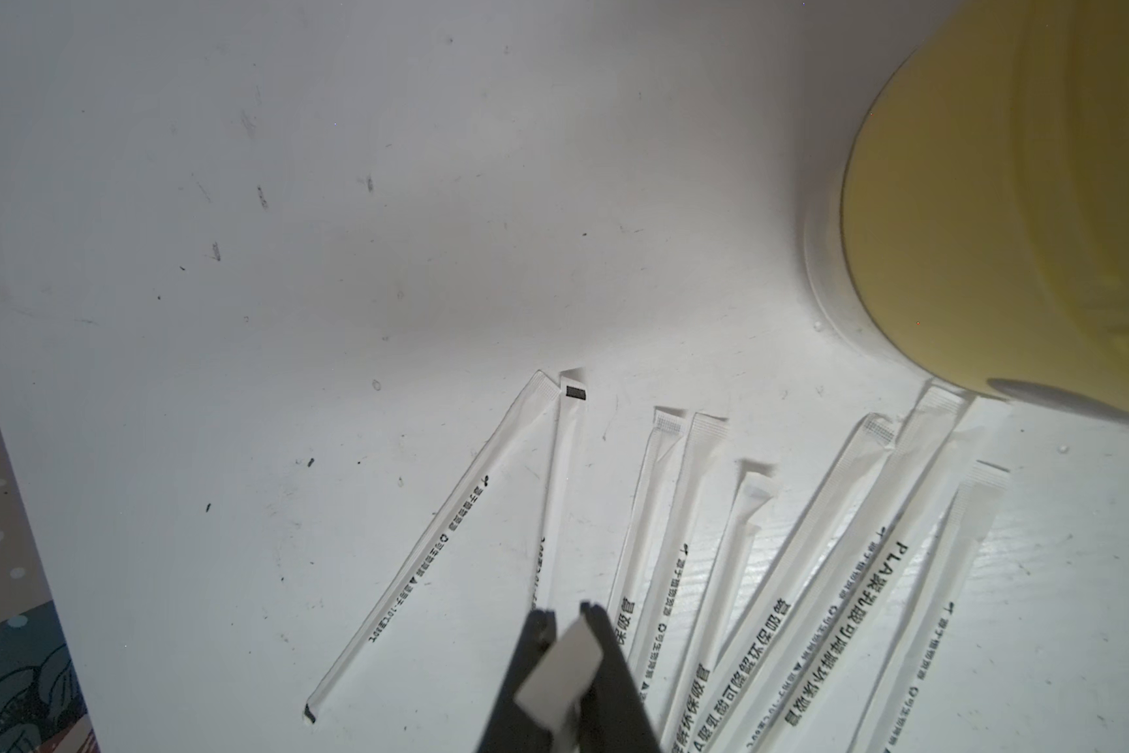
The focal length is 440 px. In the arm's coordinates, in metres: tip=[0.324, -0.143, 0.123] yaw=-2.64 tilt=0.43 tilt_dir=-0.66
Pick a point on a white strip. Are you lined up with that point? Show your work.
White strip: at (560, 663)
Spot straight below the gripper: (611, 472)
Gap right in the image ≈ 0.002 m
Gap up in the image ≈ 0.006 m (measured in the arm's xy plane; from this camera angle, the point appears below the landing spot)
Image right, in the arm's axes = (cos(yaw), sin(yaw)) = (cos(-2.64), sin(-2.64)) = (-0.877, -0.481)
Image up, in the arm's axes = (-sin(yaw), cos(yaw)) = (0.481, -0.877)
Move = gap right × image right + gap up × image up = 0.002 × (-0.877, -0.481) + 0.006 × (0.481, -0.877) = (0.001, -0.006) m
Goal = tip + move = (0.324, -0.143) + (0.001, -0.006) = (0.325, -0.149) m
Length of the move = √(0.001² + (-0.006)²) = 0.006 m
Lined up (within 0.02 m)? 0.006 < 0.02, so yes
